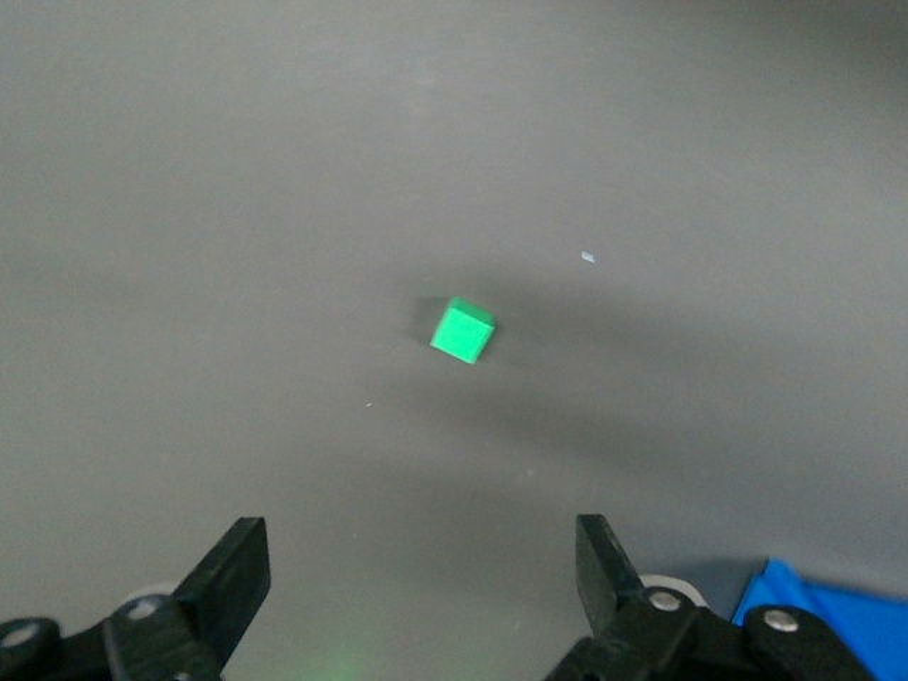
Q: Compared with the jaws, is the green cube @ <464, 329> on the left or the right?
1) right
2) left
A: 1) right
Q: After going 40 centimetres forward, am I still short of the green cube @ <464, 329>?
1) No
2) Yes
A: 1) No
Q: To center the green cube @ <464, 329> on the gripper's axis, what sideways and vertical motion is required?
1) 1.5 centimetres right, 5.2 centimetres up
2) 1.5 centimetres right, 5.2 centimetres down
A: 1) 1.5 centimetres right, 5.2 centimetres up
